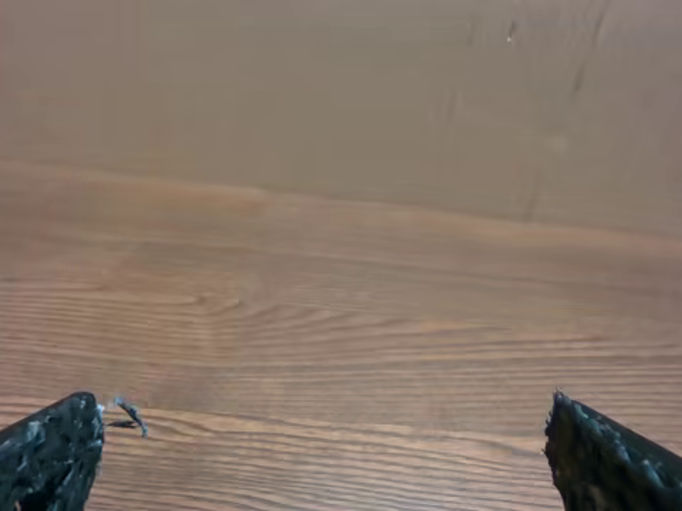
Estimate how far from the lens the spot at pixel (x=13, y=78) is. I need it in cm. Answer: 54 cm
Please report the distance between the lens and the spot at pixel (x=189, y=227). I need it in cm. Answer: 50 cm
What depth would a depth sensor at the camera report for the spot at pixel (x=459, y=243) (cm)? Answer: 55 cm
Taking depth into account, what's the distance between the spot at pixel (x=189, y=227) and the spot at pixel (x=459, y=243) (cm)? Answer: 31 cm
